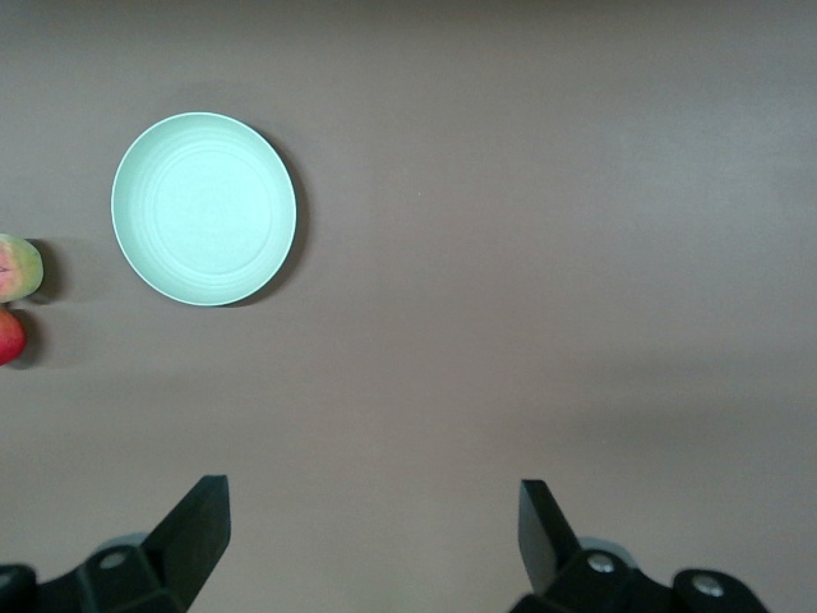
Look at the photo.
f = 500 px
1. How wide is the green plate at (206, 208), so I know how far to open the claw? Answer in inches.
Approx. 8.9 inches
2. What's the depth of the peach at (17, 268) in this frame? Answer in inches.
Approx. 22.8 inches
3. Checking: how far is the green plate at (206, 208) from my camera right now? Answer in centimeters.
Approx. 60.5 centimeters
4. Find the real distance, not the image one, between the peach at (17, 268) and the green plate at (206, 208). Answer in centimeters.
Approx. 22.9 centimeters
